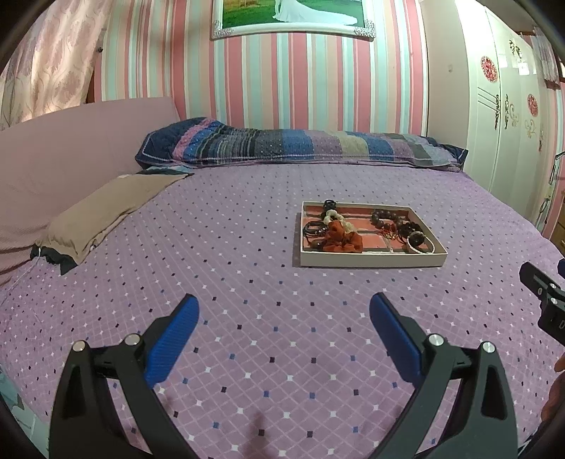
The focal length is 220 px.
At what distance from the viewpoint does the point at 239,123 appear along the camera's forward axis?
5.456 feet

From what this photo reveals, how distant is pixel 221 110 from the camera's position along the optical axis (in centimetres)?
160.7

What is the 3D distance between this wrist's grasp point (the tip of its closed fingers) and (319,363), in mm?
182

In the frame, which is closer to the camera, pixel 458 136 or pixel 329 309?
pixel 329 309

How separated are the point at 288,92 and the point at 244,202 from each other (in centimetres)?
133.4

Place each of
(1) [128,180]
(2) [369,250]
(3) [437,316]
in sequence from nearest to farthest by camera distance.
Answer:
1. (3) [437,316]
2. (2) [369,250]
3. (1) [128,180]

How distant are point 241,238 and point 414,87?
2.008m

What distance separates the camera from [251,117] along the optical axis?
5.373 feet

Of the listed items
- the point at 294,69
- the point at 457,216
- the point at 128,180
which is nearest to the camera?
the point at 457,216

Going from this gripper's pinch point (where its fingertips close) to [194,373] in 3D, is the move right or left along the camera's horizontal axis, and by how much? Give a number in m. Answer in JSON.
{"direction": "left", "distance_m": 0.116}

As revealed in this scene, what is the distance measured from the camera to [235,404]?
0.632 ft

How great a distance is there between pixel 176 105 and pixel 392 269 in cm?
207.1

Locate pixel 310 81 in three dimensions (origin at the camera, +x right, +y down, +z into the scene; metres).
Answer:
(0.227, -1.225, 1.456)

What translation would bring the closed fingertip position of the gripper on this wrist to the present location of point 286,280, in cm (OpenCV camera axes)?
(0.6, 5.3, 25.6)

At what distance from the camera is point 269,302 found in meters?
0.340

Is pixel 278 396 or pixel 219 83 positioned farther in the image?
pixel 219 83

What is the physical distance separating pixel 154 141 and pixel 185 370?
4.617ft

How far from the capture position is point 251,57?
1.354 metres

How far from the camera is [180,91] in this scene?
1.495m

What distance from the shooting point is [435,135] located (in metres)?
1.420

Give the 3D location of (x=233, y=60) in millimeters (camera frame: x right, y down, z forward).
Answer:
(-413, -1430, 1372)

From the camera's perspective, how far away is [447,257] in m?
0.416

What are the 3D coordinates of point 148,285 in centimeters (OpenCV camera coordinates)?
(-26.6, 10.6, 36.0)

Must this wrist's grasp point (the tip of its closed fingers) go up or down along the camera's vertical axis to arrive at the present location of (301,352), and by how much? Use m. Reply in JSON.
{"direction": "down", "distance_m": 0.126}

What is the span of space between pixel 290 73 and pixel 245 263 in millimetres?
1683

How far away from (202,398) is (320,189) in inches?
28.40

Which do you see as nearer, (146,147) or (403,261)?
(403,261)
